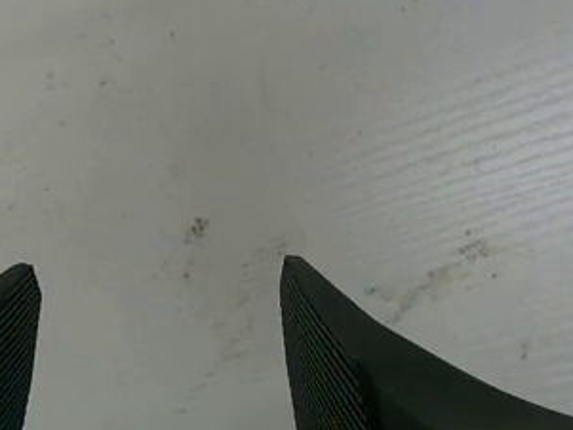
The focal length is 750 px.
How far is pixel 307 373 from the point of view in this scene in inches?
4.91

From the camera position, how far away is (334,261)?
26.7cm

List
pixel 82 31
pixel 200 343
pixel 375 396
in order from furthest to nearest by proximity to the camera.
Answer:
pixel 82 31, pixel 200 343, pixel 375 396

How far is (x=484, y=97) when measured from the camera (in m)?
0.261

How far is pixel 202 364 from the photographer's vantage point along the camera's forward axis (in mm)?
275

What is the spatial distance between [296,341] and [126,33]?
0.204 m

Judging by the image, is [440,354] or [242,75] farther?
[242,75]

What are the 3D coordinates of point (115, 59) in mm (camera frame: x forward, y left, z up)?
(302, 71, 64)

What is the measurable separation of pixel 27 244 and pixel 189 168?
0.254ft

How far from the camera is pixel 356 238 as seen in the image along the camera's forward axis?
0.874 feet

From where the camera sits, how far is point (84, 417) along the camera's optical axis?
285mm

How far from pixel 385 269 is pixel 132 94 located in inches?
4.79

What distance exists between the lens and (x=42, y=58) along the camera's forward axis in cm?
31.1

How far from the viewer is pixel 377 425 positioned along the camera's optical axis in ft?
0.265

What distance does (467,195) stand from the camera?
259 mm

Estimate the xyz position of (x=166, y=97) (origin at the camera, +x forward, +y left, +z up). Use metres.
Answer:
(0.293, 0.048, 0.047)

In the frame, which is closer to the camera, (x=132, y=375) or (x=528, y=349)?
(x=528, y=349)

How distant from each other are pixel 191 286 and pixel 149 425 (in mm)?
54

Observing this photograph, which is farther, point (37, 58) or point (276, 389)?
point (37, 58)

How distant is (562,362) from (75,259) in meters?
0.178

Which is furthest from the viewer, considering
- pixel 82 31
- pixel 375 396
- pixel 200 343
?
pixel 82 31

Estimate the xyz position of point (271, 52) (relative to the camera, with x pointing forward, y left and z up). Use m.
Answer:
(0.284, 0.006, 0.062)
